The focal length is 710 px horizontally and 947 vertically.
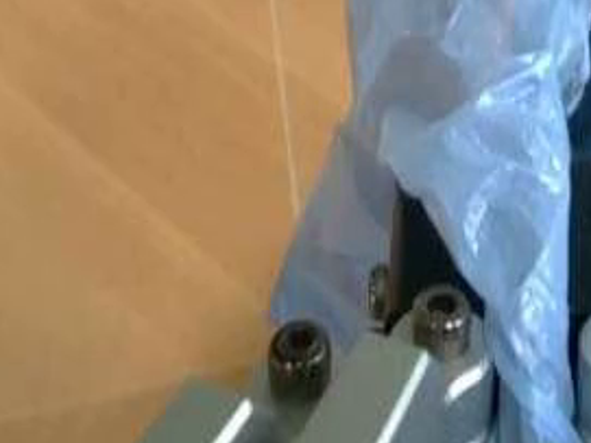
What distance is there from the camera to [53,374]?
51.8cm

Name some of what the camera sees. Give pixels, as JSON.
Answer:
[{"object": "folded light-blue bag", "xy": [489, 112]}]

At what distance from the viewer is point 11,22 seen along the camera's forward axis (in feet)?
2.111

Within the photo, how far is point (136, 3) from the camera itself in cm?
65.1

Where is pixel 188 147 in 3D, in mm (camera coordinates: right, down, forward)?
(-82, -45, 588)

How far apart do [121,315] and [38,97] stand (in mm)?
169

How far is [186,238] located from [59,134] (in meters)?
0.126

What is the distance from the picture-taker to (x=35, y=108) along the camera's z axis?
0.608 metres

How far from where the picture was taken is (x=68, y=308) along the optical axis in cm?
53.7

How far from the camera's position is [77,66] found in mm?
623

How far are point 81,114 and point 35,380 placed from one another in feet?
0.547

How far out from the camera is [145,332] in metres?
0.527

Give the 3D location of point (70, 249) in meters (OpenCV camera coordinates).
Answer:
(-0.157, 0.014, 0.555)

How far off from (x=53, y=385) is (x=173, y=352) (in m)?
0.076

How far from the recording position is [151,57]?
2.053 ft
